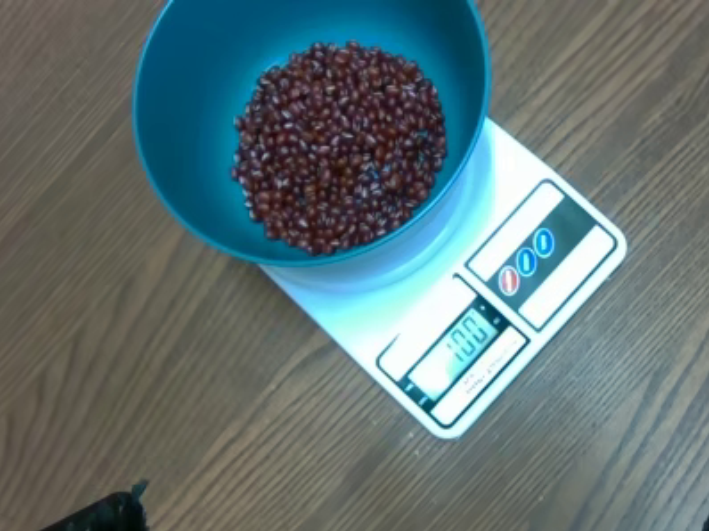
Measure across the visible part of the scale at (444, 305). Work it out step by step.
True size ≈ 15.2 cm
Edges: (355, 357), (543, 163)
Size in the image = √((543 - 355)² + (357 - 163)²) = 270 px
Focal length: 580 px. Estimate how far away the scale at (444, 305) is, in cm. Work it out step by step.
Depth = focal length × true size / size in the image = 580 × 15.2 / 270 = 32.7 cm
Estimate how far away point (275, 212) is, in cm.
31.3
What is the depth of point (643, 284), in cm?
33.0
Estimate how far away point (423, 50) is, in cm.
31.0
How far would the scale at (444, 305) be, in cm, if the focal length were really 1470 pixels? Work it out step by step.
Depth = focal length × true size / size in the image = 1470 × 15.2 / 270 = 82.8 cm
